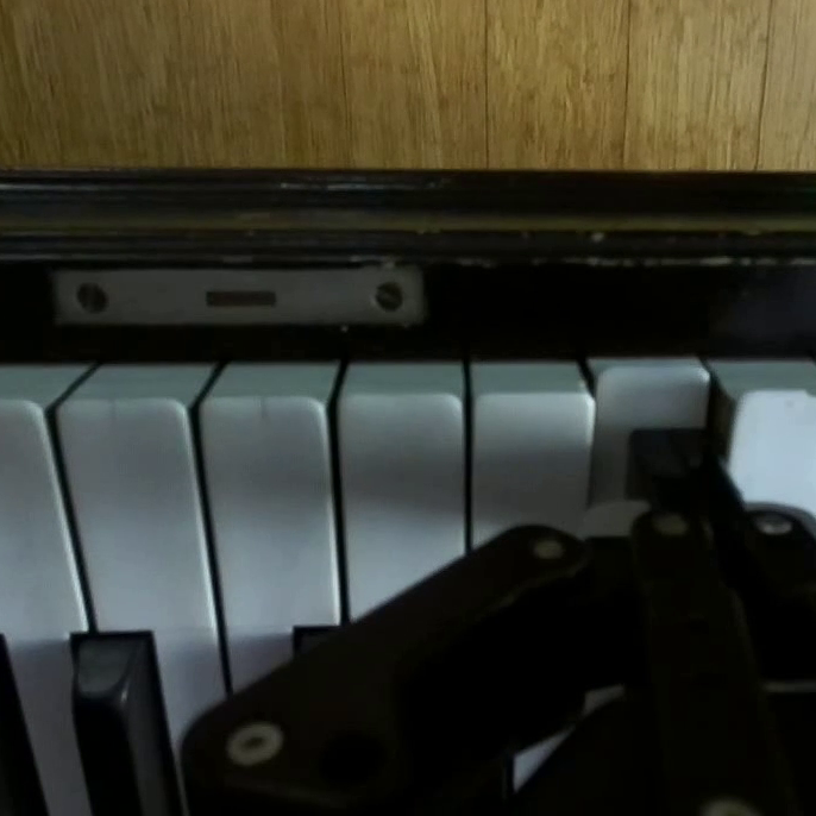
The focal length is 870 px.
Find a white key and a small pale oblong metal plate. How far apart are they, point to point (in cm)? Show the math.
White key: at (121, 419), depth ~ 15.1 cm
Small pale oblong metal plate: at (105, 296), depth ~ 16.3 cm
Gap across the image ~ 2.4 cm
Depth gap = 16.3 - 15.1 = 1.2 cm
Total distance = sqrt(gap across the image**2 + depth gap**2) = sqrt(2.4**2 + 1.2**2) = 2.7 cm
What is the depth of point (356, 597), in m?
0.167
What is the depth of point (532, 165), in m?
0.863
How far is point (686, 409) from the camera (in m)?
0.164
